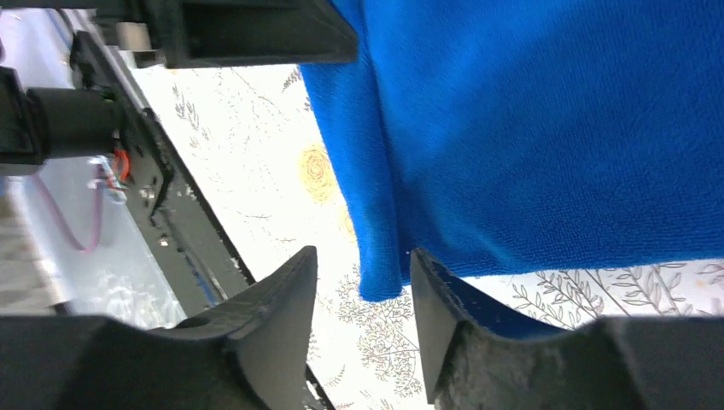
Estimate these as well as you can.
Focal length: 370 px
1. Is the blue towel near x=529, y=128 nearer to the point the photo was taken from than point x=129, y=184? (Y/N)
Y
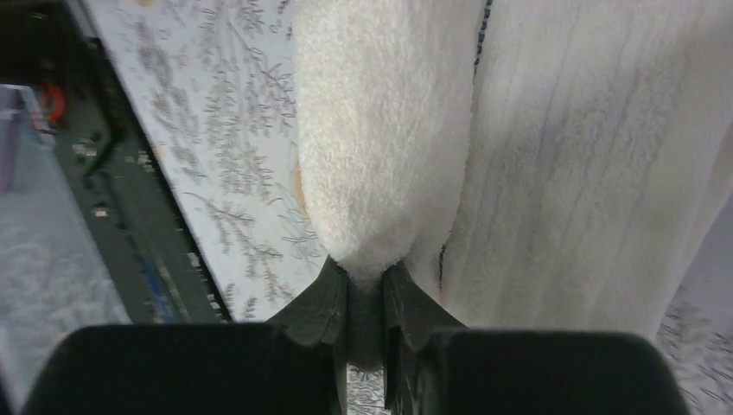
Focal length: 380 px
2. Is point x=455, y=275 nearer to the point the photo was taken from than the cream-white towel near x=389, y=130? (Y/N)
N
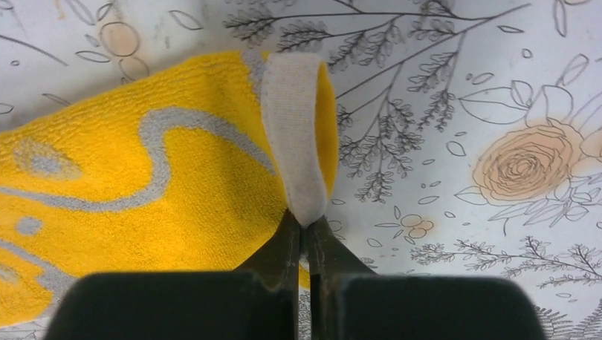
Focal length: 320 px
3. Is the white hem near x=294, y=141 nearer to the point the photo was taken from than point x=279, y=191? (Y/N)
Y
